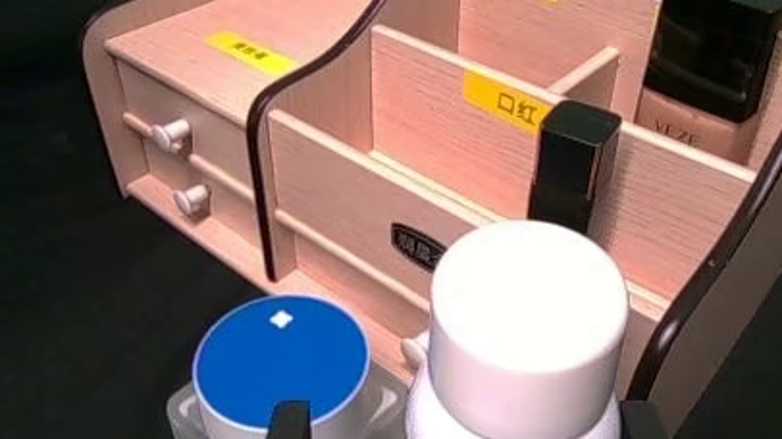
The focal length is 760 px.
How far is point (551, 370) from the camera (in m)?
0.124
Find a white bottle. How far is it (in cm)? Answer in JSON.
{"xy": [513, 407], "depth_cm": 12.9}
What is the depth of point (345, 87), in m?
0.308
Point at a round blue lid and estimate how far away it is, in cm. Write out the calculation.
Location: (286, 347)
Endpoints: (194, 373), (367, 347)
Span in the image = √((367 − 194)² + (373 − 347)²) = 175 px
Physical span ≈ 5.3 cm
Depth = focal length × physical span / span in the image = 760 × 5.3 / 175 = 23.0 cm
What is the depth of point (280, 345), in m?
0.236
